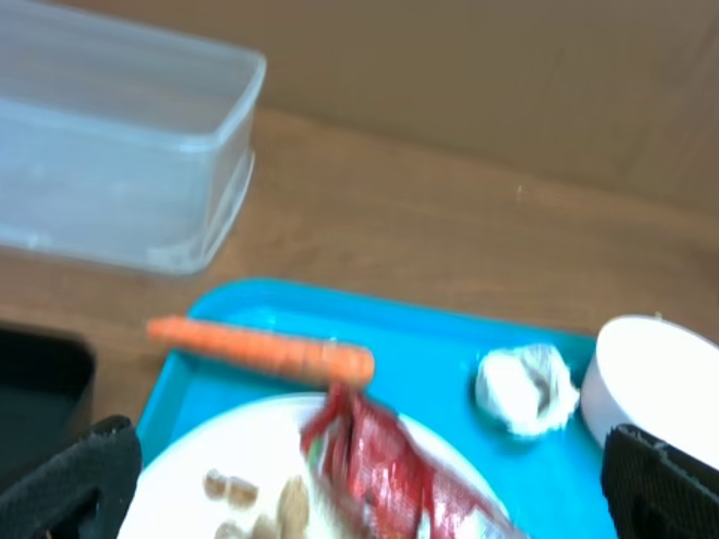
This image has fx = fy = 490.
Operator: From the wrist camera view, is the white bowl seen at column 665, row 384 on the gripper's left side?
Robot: No
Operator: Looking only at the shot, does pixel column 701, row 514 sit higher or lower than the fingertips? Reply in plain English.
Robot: Pixel column 701, row 514 is lower in the shot.
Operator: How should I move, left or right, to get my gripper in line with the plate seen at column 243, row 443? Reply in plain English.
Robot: Horizontally, the plate seen at column 243, row 443 is offset from the gripper to the left.
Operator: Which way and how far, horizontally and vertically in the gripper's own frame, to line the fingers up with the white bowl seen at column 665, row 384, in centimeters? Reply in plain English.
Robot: Aligning the claw with the white bowl seen at column 665, row 384 in the end effector's frame takes 19.4 centimeters to the right and 13.6 centimeters down.
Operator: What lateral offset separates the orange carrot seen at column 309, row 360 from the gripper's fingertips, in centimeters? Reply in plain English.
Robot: To line the gripper up with the orange carrot seen at column 309, row 360, it needs to move 3.5 centimeters to the left.
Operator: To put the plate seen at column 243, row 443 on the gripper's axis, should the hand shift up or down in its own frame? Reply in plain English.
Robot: For pointing at the plate seen at column 243, row 443, the required vertical shift in the end effector's frame is down.
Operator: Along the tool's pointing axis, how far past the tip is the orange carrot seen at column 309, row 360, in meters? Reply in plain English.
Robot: The axial distance from the jaws to the orange carrot seen at column 309, row 360 is 0.150 meters.
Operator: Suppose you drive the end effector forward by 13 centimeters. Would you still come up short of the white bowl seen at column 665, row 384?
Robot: Yes
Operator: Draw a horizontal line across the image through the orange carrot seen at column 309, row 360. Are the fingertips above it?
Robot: No.
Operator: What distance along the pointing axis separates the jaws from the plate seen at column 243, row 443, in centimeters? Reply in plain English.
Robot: The plate seen at column 243, row 443 lies ahead of the gripper tips, along the gripper axis, by 10.8 centimeters.
